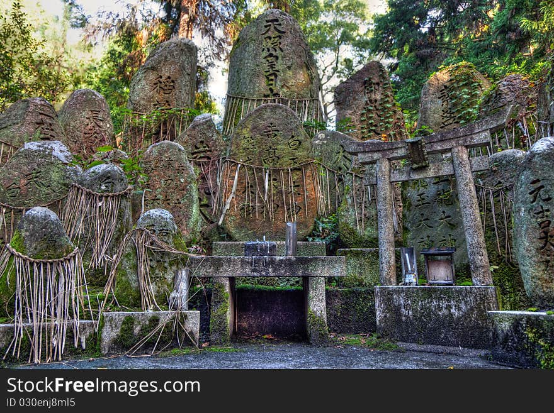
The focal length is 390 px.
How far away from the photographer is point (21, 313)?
3328mm

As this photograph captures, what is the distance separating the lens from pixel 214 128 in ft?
25.2

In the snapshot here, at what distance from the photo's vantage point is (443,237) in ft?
17.3

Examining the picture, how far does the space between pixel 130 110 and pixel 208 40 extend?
567 cm

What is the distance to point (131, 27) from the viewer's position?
13.5 metres

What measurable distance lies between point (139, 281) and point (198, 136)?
4167 mm

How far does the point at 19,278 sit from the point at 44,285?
0.22m

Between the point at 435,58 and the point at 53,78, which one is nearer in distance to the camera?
the point at 53,78

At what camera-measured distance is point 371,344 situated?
14.1 ft

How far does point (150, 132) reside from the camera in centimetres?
934

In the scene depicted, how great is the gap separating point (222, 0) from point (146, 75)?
527 cm

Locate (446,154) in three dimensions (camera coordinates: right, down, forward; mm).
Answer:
(2960, -915, 6770)

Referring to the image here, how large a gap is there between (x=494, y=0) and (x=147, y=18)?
40.2 ft

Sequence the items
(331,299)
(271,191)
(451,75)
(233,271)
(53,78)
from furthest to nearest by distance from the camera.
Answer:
(53,78)
(451,75)
(271,191)
(331,299)
(233,271)

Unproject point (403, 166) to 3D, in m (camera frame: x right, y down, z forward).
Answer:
(1.71, -0.53, 5.21)

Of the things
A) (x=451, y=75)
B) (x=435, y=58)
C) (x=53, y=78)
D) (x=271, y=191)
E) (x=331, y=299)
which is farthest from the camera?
(x=435, y=58)

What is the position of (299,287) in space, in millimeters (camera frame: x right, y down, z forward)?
(324, 1146, 5453)

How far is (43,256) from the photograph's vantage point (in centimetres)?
367

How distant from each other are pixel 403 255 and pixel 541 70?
13.9ft

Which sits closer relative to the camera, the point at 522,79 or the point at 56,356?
the point at 56,356

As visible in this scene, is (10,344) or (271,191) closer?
(10,344)

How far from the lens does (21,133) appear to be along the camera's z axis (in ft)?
23.9

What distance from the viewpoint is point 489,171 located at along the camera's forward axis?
5125 mm
